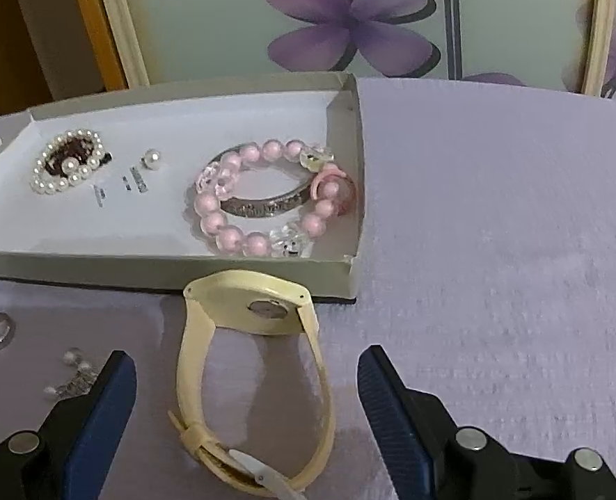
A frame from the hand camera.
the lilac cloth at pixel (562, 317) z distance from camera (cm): 16.6
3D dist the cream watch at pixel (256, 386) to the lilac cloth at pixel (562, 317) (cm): 13.6
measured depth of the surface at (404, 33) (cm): 61.4
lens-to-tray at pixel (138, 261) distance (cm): 17.1
